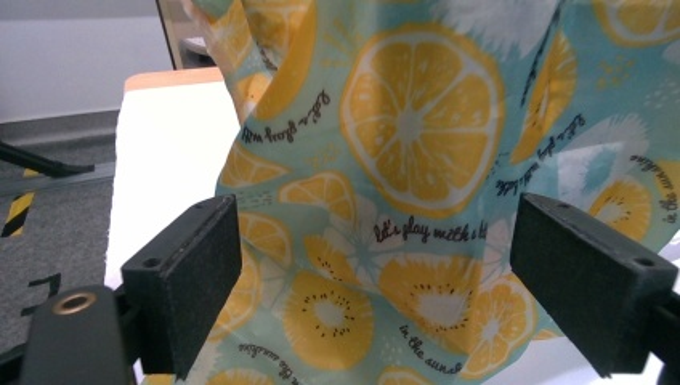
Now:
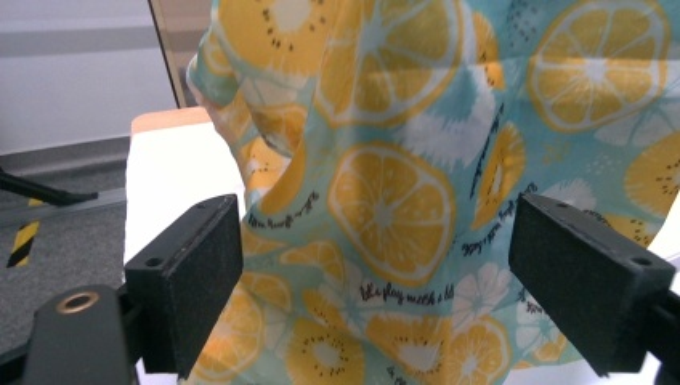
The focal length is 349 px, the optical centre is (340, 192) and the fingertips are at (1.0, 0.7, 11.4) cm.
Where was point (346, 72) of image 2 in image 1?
out of view
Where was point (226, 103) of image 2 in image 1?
[221, 13]
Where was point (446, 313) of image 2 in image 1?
[479, 256]
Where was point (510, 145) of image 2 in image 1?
[559, 64]
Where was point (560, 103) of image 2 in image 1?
[629, 6]
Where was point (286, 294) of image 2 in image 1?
[285, 242]
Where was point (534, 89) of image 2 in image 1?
out of view
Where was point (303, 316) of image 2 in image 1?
[305, 269]
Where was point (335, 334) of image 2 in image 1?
[341, 290]
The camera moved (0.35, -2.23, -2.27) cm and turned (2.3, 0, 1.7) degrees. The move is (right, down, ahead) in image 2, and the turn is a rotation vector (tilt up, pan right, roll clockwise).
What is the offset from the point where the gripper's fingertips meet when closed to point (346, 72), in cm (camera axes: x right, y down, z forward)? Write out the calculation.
In image 1: out of view, so can't triangulate
Estimated depth ≈ 10.2 cm
Right of the camera = (x − centre x) × depth / focal length = (346 − 340) × 10.2 / 349 = 0.2 cm
Down from the camera = (y − centre y) × depth / focal length = (72 − 192) × 10.2 / 349 = -3.5 cm
Offset = (right, down, depth) − fingertips = (0.2, -3.5, 10.2) − (1.0, 0.7, 11.4) = (-0.8, -4.2, -1.2) cm
Between the fingers? no
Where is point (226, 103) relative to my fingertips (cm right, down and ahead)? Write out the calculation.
In image 1: (221, 13)
Lens distortion: small
Corrected for the turn = (221, 13) rotated by (-2.3, 0, -1.7) degrees = (218, 34)
Disparity in y = 34 − 103 = -69 px
Pixels from centre = 34 − 192 = -158 px
Depth = (focal length × move down − pixels from centre × move ahead) / disparity = (349 × (-2.23) − (-158) × (-2.27)) / (-69) = (-778.27 − 358.66) / (-69) = -1136.93 / (-69) = 16.5 cm
Right of the camera = (x − centre x) × depth / focal length = (226 − 340) × 16.5 / 349 = -5.4 cm
Down from the camera = (y − centre y) × depth / focal length = (103 − 192) × 16.5 / 349 = -4.2 cm
Offset = (right, down, depth) − fingertips = (-5.4, -4.2, 16.5) − (1.0, 0.7, 11.4) = (-6.4, -4.9, 5.1) cm
Between the fingers? no
